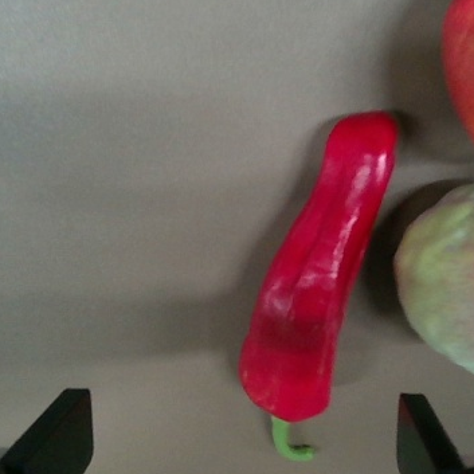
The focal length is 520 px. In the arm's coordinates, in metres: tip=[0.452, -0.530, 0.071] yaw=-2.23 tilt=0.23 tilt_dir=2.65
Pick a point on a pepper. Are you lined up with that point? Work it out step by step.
Pepper: pixel (298, 313)
Where the gripper would land: (247, 345)
Error right in the image ≈ 0.021 m
Error up in the image ≈ 0.017 m
Image right, in the arm's axes = (cos(yaw), sin(yaw)) = (cos(-2.23), sin(-2.23)) = (-0.612, -0.790)
Image up, in the arm's axes = (-sin(yaw), cos(yaw)) = (0.790, -0.612)
Move = error right · image right + error up · image up = 0.021 · (-0.612, -0.790) + 0.017 · (0.790, -0.612) = (0.001, -0.027) m
Target = tip + move = (0.452, -0.530) + (0.001, -0.027) = (0.453, -0.557) m
Length of the move = √(0.001² + (-0.027)²) = 0.027 m
Lined up (within 0.02 m)? 0.027 ≥ 0.02, so no
